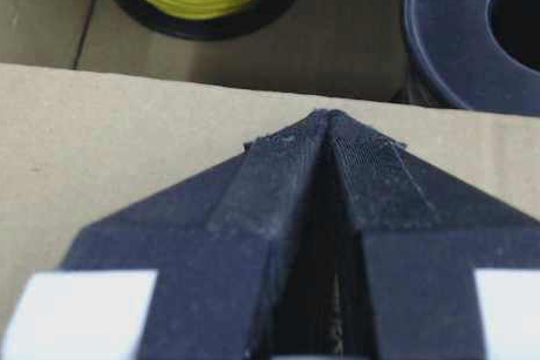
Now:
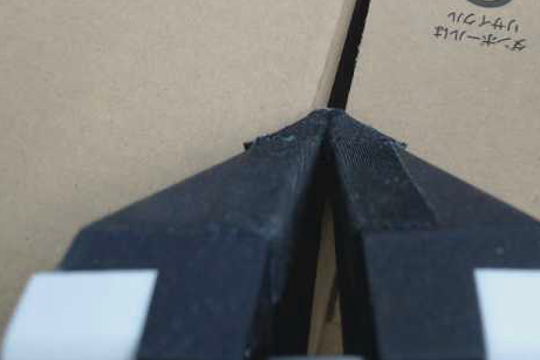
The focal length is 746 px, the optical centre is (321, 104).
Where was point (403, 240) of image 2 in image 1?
on the gripper
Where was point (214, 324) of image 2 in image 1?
on the gripper
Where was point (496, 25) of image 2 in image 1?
out of view
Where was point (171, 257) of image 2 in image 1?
on the gripper
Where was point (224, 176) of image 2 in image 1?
on the gripper
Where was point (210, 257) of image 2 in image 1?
on the gripper
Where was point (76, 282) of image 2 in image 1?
on the gripper
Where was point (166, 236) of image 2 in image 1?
on the gripper
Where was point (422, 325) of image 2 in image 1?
on the gripper
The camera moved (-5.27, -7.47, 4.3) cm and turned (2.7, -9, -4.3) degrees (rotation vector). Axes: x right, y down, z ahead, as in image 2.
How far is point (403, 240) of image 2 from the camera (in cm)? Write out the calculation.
In image 1: it moves with the camera, so can't triangulate
Estimated depth ~ 7.6 cm
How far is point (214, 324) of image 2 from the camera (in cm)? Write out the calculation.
In image 1: it moves with the camera, so can't triangulate
Estimated depth ~ 6.5 cm
